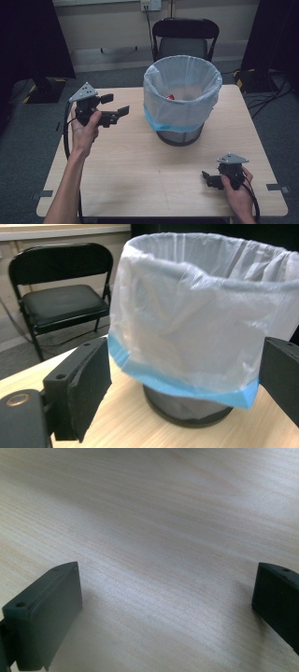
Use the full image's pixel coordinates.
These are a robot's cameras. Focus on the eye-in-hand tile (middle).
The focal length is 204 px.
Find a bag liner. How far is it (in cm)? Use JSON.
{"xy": [200, 317], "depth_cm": 18.7}
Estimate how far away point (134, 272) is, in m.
0.21
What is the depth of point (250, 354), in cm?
19.4
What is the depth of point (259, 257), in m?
0.33
